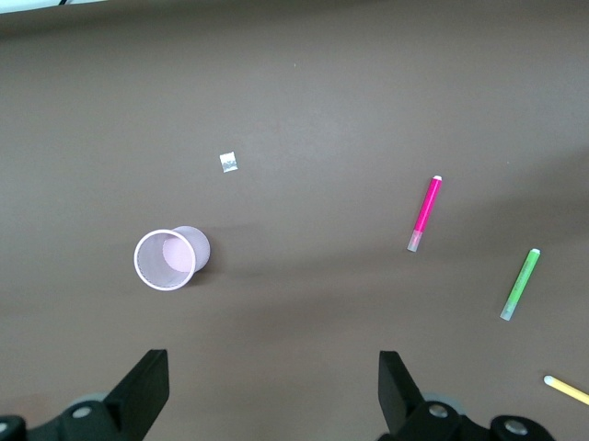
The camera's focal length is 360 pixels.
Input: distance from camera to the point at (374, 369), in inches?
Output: I'd say 24.6 inches.
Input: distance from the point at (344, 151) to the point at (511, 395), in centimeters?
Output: About 52.4 centimeters apart.
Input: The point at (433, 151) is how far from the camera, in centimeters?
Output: Around 58.6 centimeters.
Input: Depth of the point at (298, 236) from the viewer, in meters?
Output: Its depth is about 0.602 meters.
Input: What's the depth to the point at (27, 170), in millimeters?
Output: Looks like 594 millimeters.
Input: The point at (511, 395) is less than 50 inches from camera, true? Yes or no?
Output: yes
